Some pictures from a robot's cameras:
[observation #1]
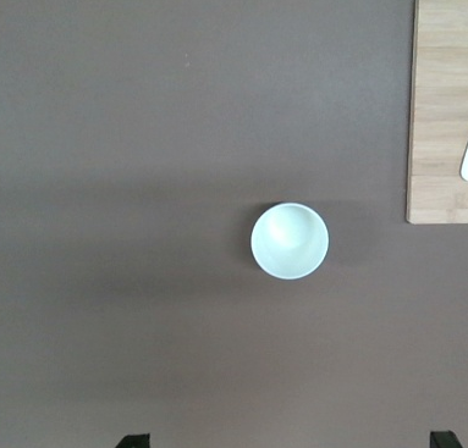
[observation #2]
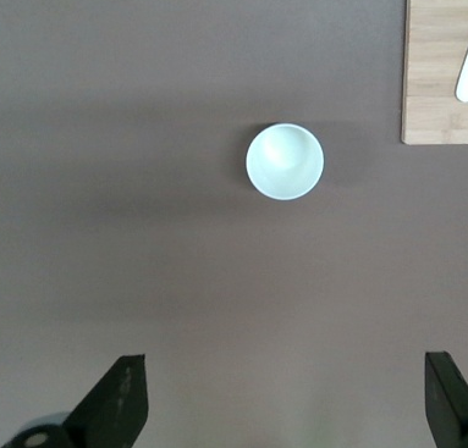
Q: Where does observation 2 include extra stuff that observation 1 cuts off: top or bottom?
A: Bottom
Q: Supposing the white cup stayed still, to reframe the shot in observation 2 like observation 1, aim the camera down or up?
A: Up
